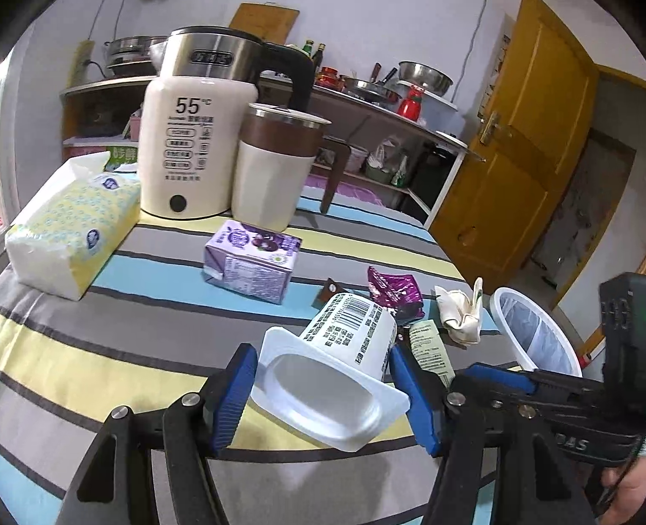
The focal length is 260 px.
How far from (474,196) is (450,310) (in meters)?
1.169

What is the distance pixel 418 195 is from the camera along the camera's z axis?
4.042 feet

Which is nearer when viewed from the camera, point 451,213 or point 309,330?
point 309,330

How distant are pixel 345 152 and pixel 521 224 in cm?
151.2

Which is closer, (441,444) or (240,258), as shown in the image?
(441,444)

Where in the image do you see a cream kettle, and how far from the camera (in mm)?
[192,148], 226 mm

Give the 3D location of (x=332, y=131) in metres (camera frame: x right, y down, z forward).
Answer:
(0.047, -0.681, 1.227)

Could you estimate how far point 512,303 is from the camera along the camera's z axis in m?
0.401

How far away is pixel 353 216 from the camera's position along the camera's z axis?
41.0 centimetres

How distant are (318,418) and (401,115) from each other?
1.034 m

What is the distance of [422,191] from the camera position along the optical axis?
1217 mm

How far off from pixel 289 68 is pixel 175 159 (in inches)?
6.73

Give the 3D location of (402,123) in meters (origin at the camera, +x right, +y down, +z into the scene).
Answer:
(0.313, -0.557, 0.897)

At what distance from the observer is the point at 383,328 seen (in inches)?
4.84

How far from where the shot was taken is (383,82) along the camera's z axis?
1.070 meters

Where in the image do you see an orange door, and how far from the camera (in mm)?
(517, 152), 967 mm

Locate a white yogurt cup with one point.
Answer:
(339,368)

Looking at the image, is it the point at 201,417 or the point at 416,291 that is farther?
the point at 416,291

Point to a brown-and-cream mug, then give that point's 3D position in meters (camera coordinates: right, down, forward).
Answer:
(276,169), at (-0.046, -0.093, 0.245)

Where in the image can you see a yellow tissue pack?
(69, 233)

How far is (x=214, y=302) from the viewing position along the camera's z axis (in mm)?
189

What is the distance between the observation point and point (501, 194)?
1.116 meters
